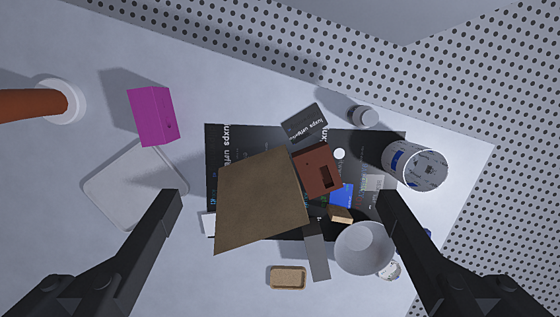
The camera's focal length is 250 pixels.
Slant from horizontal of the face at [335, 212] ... 89°
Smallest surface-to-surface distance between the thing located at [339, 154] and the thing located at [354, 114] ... 0.054 m
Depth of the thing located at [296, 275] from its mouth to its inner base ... 0.008 m
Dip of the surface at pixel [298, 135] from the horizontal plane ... 0°
